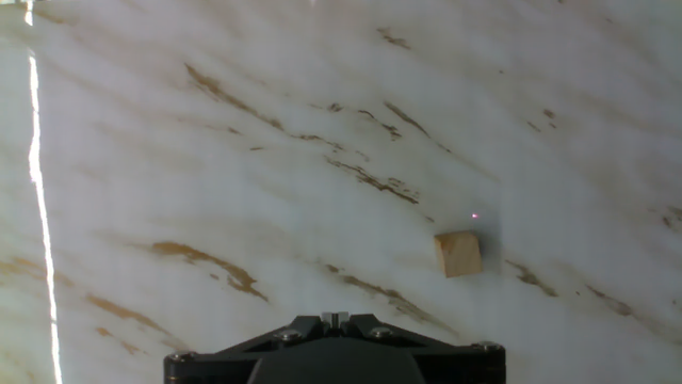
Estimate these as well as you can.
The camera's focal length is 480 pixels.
<question>Before I do anything, I need to know how wide the block is. Use cm.</question>
<answer>3.5 cm</answer>
